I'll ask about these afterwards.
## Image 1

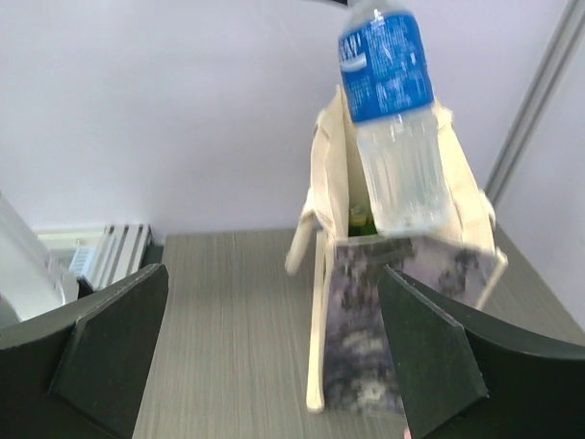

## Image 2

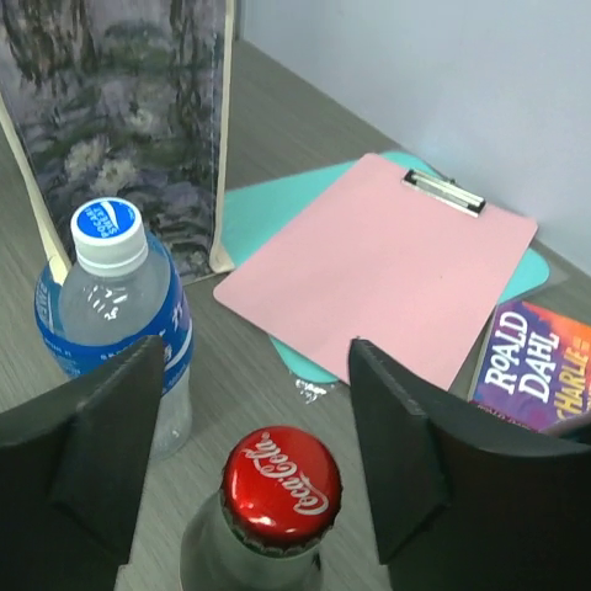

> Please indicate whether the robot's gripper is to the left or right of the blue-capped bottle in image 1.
left
